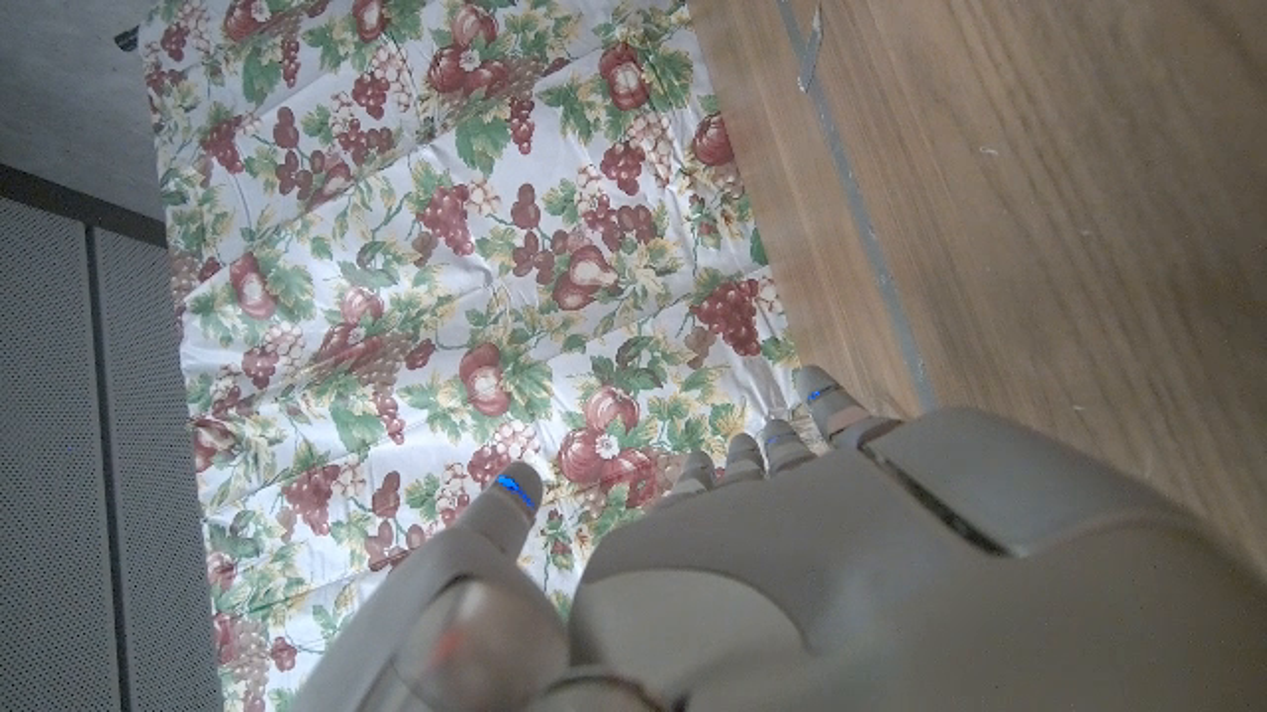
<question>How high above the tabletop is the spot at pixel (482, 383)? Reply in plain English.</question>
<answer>It's 36.7 centimetres up.</answer>
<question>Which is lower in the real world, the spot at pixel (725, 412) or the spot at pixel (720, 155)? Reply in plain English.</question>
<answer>It's the spot at pixel (720, 155).</answer>
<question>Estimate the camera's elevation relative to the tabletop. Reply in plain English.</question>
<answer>The camera is at 10.9 centimetres.</answer>
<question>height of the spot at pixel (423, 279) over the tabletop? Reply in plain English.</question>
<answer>It's 44.5 centimetres up.</answer>
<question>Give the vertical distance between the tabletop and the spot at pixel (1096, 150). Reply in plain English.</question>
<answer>It's 0.0 centimetres up.</answer>
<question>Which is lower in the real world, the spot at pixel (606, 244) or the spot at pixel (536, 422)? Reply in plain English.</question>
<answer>It's the spot at pixel (606, 244).</answer>
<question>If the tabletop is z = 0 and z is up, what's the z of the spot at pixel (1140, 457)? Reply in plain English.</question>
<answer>It's 0.0 centimetres up.</answer>
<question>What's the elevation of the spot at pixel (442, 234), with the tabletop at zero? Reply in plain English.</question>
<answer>Its height is 40.0 centimetres.</answer>
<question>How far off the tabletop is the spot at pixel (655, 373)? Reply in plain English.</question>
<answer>Its height is 15.9 centimetres.</answer>
